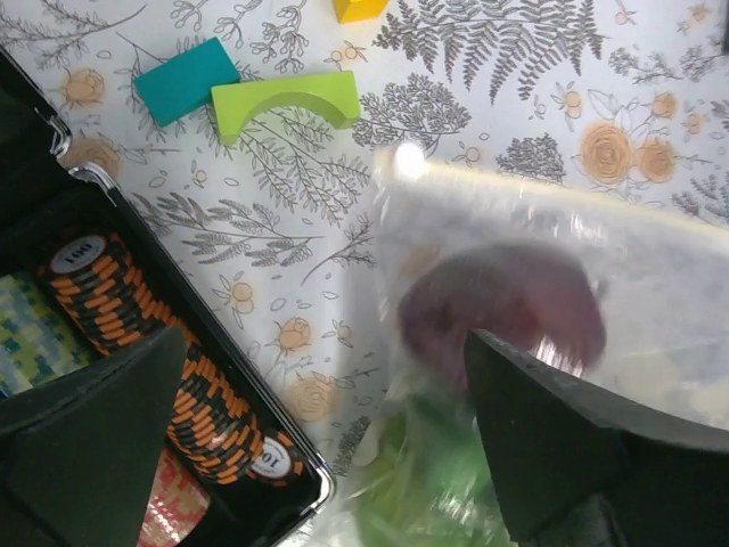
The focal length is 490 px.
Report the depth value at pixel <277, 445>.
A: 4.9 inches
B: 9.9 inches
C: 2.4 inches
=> B
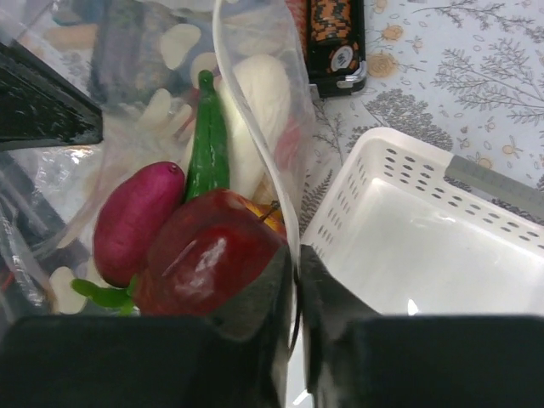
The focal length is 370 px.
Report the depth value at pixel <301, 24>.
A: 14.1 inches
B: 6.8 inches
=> A
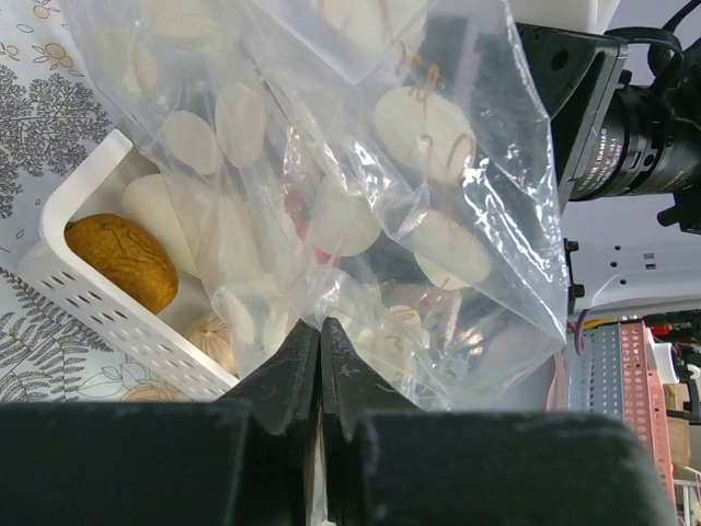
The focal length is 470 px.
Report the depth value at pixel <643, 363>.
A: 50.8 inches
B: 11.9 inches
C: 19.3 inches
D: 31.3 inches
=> D
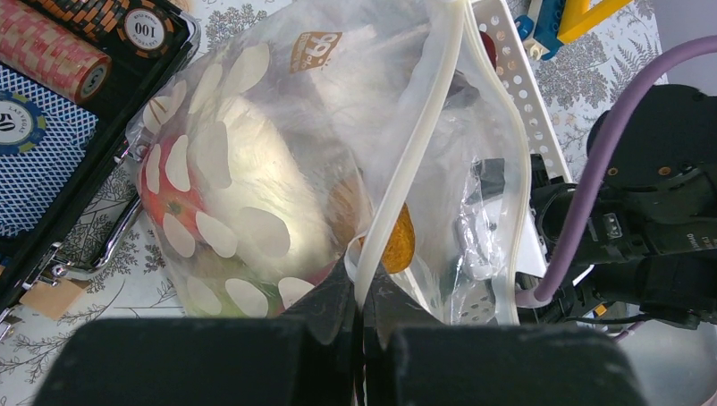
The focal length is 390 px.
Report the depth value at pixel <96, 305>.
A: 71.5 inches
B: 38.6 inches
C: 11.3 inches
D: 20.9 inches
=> C
